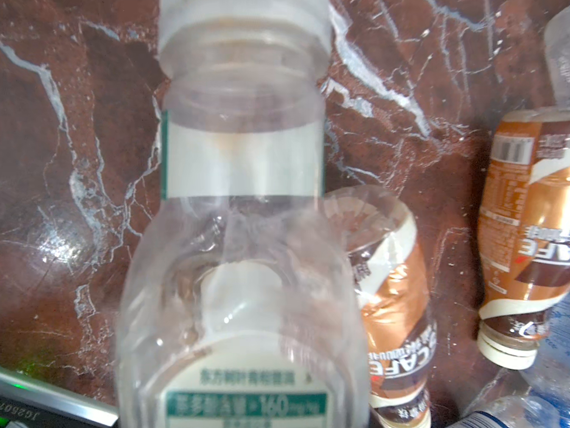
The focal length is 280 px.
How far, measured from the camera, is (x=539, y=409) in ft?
0.821

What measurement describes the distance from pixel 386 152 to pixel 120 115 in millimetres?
155

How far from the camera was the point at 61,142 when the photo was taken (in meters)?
0.120

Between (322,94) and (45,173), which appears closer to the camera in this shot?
(45,173)

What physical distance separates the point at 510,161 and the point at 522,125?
1.9 cm

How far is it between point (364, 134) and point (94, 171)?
0.500ft

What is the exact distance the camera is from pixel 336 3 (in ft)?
0.541

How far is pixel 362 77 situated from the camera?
178 millimetres

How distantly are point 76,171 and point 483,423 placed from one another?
0.315 meters

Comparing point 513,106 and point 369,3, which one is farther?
point 513,106

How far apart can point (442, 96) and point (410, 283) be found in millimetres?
131

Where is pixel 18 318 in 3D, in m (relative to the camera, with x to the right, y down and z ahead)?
(-0.131, 0.048, 0.121)

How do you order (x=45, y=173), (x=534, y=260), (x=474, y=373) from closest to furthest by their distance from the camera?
1. (x=45, y=173)
2. (x=534, y=260)
3. (x=474, y=373)

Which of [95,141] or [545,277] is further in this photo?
[545,277]

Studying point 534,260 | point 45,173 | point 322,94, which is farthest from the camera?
point 534,260

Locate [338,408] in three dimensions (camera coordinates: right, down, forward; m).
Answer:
(0.013, 0.046, 0.073)

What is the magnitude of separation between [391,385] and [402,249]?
0.075 metres

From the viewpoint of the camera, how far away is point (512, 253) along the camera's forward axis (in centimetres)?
19.8

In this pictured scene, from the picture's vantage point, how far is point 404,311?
13.1cm

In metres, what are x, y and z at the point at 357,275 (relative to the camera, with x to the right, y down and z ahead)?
(0.029, 0.024, 0.122)

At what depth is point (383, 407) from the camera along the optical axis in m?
0.179

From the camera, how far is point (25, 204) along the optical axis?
0.117m

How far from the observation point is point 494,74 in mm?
218
